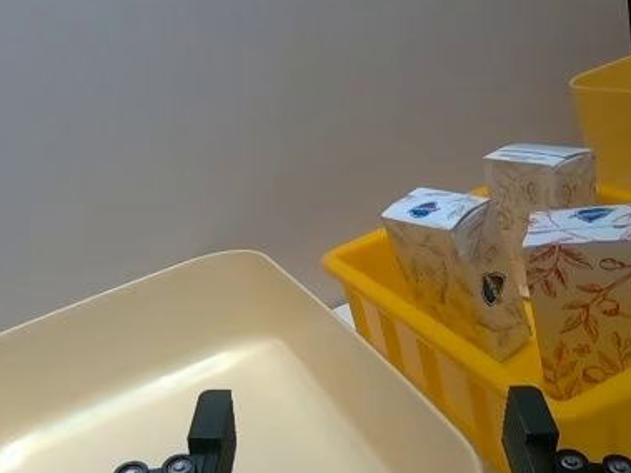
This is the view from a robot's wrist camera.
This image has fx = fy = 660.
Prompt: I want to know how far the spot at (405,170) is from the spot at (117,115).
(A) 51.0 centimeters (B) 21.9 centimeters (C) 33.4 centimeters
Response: (B)

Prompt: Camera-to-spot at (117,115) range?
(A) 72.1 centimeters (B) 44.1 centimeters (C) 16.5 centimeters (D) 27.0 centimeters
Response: (B)

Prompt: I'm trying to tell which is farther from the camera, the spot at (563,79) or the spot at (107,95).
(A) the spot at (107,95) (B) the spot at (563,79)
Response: (B)

